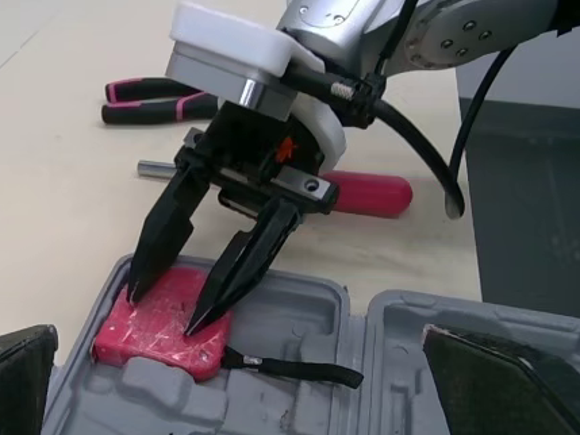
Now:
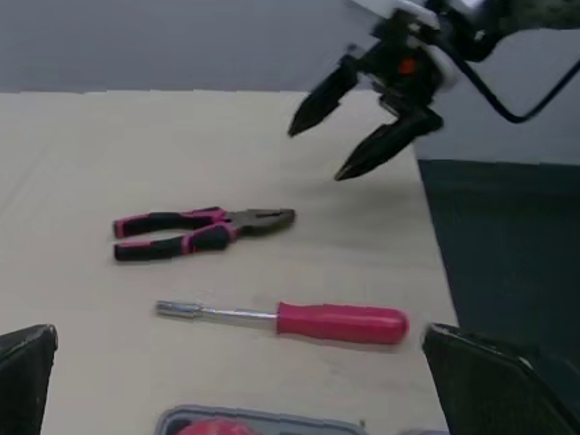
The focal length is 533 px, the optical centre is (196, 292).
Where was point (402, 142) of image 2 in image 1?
moved
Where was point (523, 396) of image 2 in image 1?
on the gripper
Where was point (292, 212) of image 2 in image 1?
hidden
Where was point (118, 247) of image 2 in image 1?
[106, 109]
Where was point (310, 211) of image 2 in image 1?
hidden
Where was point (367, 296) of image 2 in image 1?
[370, 168]
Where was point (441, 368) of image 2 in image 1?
on the gripper
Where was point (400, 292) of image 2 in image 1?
[409, 166]
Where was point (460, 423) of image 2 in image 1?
on the gripper
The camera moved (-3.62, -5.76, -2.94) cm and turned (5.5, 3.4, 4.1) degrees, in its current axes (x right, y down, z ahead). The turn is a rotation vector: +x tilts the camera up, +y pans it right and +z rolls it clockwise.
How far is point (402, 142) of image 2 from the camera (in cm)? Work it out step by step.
Match in image 1: it moved, so can't triangulate
Depth ≈ 41.3 cm
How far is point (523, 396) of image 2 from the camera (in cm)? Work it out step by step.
Match in image 1: it moves with the camera, so can't triangulate
Depth ≈ 7.0 cm
